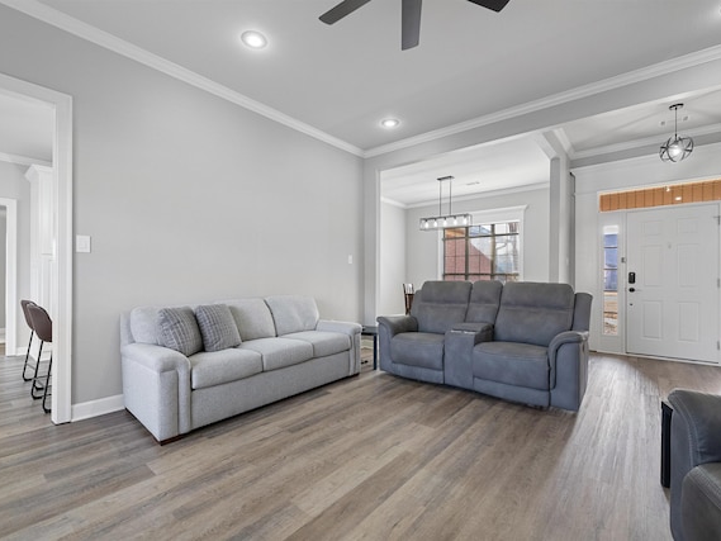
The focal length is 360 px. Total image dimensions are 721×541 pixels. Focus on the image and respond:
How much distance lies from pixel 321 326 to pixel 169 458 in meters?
2.10

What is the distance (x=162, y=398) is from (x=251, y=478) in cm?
82

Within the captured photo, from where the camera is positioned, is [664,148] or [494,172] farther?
[494,172]

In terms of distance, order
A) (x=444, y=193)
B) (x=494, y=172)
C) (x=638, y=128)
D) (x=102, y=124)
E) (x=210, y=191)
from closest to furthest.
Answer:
(x=102, y=124) < (x=210, y=191) < (x=638, y=128) < (x=494, y=172) < (x=444, y=193)

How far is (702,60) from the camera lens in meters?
2.98

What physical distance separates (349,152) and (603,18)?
319 centimetres

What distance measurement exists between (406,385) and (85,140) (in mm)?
3436

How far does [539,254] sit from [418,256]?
2.82m

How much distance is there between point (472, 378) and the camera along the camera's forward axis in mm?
3291

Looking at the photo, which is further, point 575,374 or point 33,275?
point 33,275

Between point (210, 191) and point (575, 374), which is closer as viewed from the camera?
point (575, 374)

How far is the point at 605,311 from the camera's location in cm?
527

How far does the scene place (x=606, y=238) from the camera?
5.29m

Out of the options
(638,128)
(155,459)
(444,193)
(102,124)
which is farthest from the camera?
(444,193)

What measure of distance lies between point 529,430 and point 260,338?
237cm

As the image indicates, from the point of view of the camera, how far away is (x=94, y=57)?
2707mm

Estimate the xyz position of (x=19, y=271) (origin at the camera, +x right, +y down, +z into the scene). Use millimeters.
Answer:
(-4849, 20, 4987)

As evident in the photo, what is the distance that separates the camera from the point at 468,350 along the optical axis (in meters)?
3.31

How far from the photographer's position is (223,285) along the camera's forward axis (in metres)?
3.58

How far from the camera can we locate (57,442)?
2.27 m

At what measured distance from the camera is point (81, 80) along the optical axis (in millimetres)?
2647

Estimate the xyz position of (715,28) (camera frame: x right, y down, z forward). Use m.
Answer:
(2.61, -1.78, 2.69)

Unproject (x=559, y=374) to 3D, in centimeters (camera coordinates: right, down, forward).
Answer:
(158, 83, 289)
